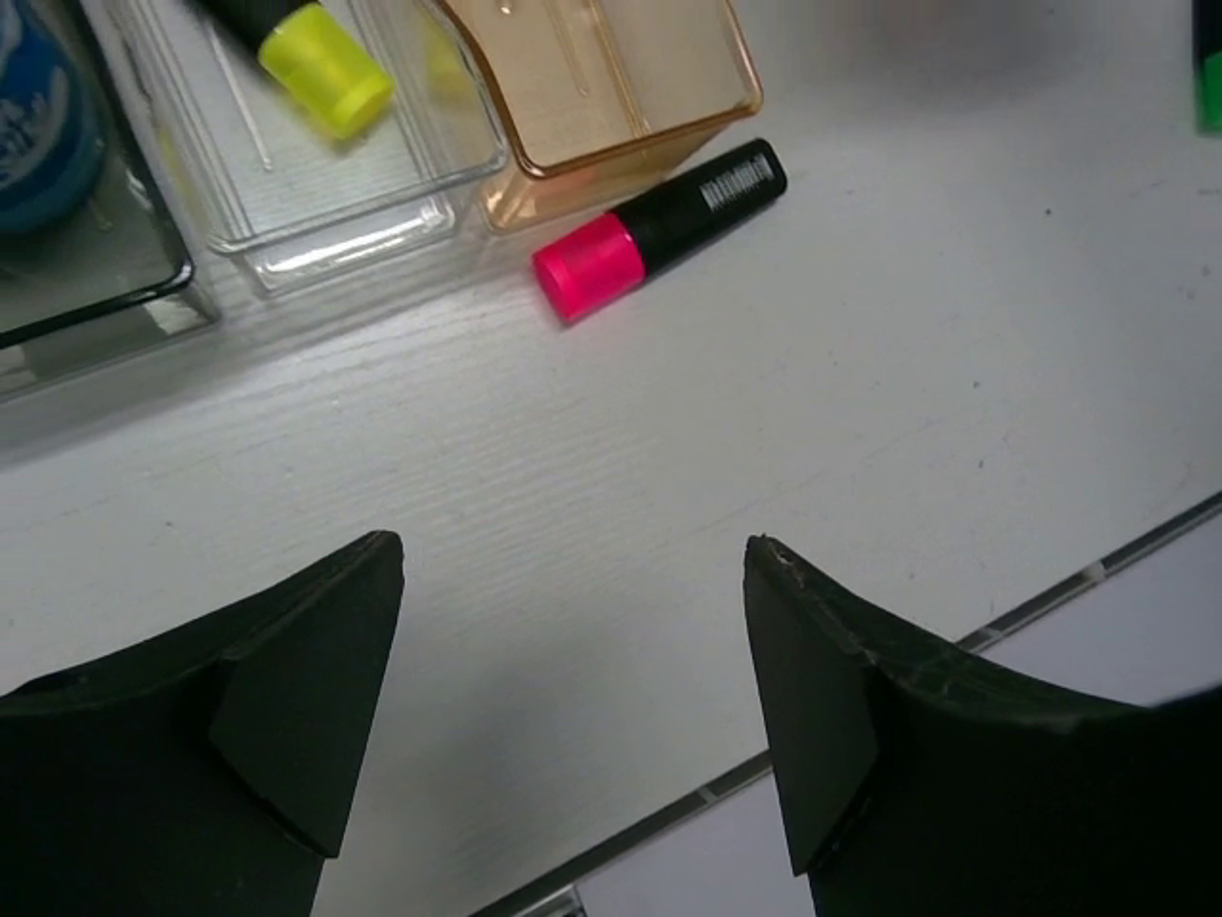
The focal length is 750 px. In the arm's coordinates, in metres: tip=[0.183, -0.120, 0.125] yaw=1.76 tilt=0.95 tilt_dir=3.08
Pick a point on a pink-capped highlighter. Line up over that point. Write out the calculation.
Pink-capped highlighter: at (604, 258)
Spot straight below the gripper: (469, 521)
Error right in the image ~ 0.043 m
Error up in the image ~ 0.091 m
Image right, in the arm's axes = (cos(yaw), sin(yaw)) = (cos(1.76), sin(1.76)) = (-0.188, 0.982)
Image up, in the arm's axes = (-sin(yaw), cos(yaw)) = (-0.982, -0.188)
Move = error right * image right + error up * image up = 0.043 * (-0.188, 0.982) + 0.091 * (-0.982, -0.188) = (-0.097, 0.025) m
New position = tip + move = (0.183, -0.120) + (-0.097, 0.025) = (0.086, -0.095) m
Distance to move = sqrt((-0.097)**2 + 0.025**2) = 0.100 m
Lined up before moving (within 0.02 m)? 0.100 >= 0.02, so no
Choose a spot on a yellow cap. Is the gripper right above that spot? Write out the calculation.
Yellow cap: at (312, 56)
Spot straight below the gripper: (469, 521)
Error right in the image ~ -0.053 m
Error up in the image ~ 0.143 m
Image right, in the arm's axes = (cos(yaw), sin(yaw)) = (cos(1.76), sin(1.76)) = (-0.188, 0.982)
Image up, in the arm's axes = (-sin(yaw), cos(yaw)) = (-0.982, -0.188)
Move = error right * image right + error up * image up = -0.053 * (-0.188, 0.982) + 0.143 * (-0.982, -0.188) = (-0.130, -0.079) m
New position = tip + move = (0.183, -0.120) + (-0.130, -0.079) = (0.053, -0.199) m
Distance to move = sqrt((-0.130)**2 + (-0.079)**2) = 0.152 m
Lined up (within 0.02 m)? 0.152 >= 0.02, so no
